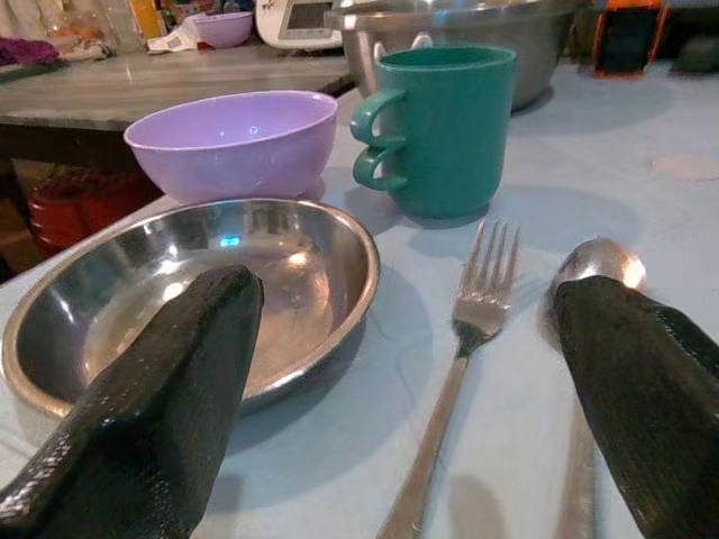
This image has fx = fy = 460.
> Which is at a greater distance from the camera, the surface at (413, 350) or the surface at (636, 166)?
A: the surface at (636, 166)
B: the surface at (413, 350)
A
> Out of the surface at (672, 463) and the surface at (415, 487), which is closer in?
A: the surface at (672, 463)
B: the surface at (415, 487)
A
> The surface at (485, 215) nearer to the lens than the surface at (647, 102)?
A: Yes
B: No
A
> At what distance from the camera does the surface at (564, 207) appear?
A: 29.3 cm
B: 43.1 cm
A
> How far is the surface at (415, 487) located from the surface at (485, 215)?
A: 18.7 cm
B: 8.6 cm
A
